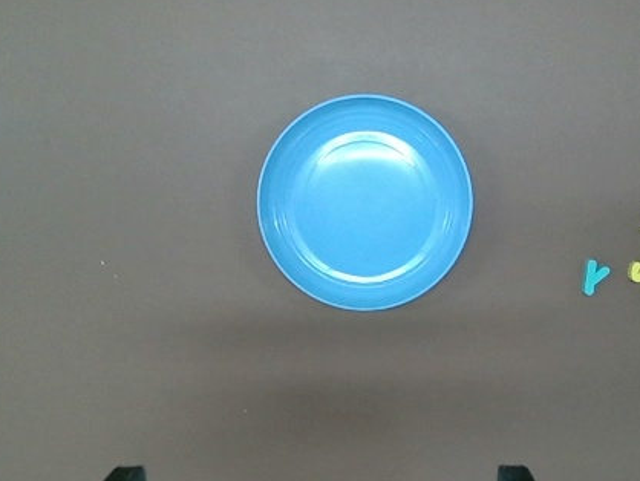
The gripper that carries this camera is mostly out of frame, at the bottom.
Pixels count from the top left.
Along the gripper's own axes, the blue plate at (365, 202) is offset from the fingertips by 13 mm right, 76 mm up and 404 mm forward.
